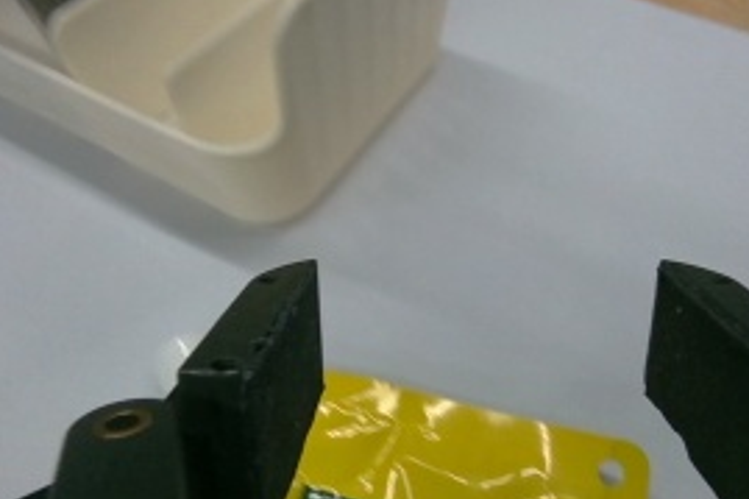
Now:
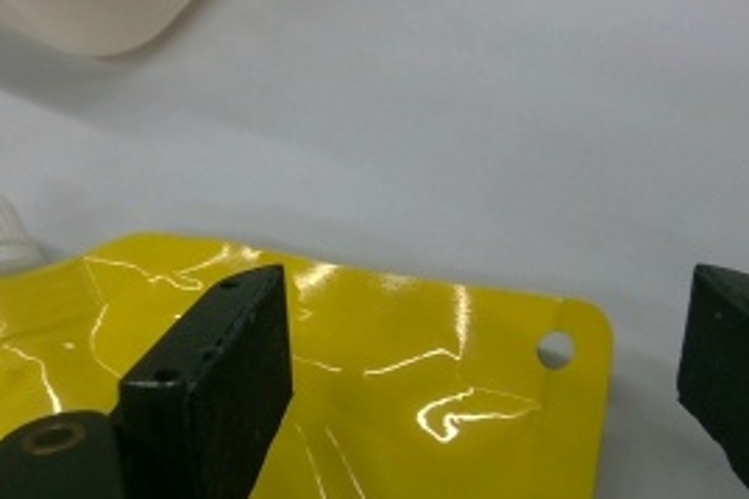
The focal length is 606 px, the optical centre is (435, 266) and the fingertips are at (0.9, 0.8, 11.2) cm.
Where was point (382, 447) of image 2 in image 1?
out of view
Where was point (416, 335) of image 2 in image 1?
[514, 457]
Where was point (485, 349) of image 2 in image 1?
[562, 469]
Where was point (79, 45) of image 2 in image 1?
[250, 214]
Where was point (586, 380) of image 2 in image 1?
[633, 497]
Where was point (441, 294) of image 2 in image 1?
[529, 427]
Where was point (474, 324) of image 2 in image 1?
[553, 450]
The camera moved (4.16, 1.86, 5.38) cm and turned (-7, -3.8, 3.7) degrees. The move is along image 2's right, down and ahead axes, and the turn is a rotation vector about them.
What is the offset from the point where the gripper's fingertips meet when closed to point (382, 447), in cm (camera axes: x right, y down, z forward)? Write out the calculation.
Match in image 1: out of view, so can't triangulate
Estimated depth ≈ 11.2 cm
Right of the camera = (x - centre x) · depth / focal length = (382 - 435) · 11.2 / 606 = -1.0 cm
Down from the camera = (y - centre y) · depth / focal length = (447 - 266) · 11.2 / 606 = 3.3 cm
From the fingertips = (right, down, depth) - fingertips = (-1.0, 3.3, 11.2) - (0.9, 0.8, 11.2) = (-1.9, 2.5, 0.0) cm
Between the fingers? no
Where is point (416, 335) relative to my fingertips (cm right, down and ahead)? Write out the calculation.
Match in image 1: (514, 457)
Lens distortion: small
Without the rotation = (514, 457) rotated by (7, 3.8, -3.7) degrees = (562, 373)
Shift in x = 562 - 416 = 146 px
Pixels from centre = 562 - 435 = 127 px
Depth = (focal length · move right - pixels from centre · move ahead) / shift = (606 · 4.16 - 127 · 5.38) / 146 = (2520.96 - 683.26) / 146 = 1837.7 / 146 = 12.6 cm
Right of the camera = (x - centre x) · depth / focal length = (416 - 435) · 12.6 / 606 = -0.4 cm
Down from the camera = (y - centre y) · depth / focal length = (335 - 266) · 12.6 / 606 = 1.4 cm
From the fingertips = (right, down, depth) - fingertips = (-0.4, 1.4, 12.6) - (0.9, 0.8, 11.2) = (-1.3, 0.6, 1.4) cm
Between the fingers? maybe
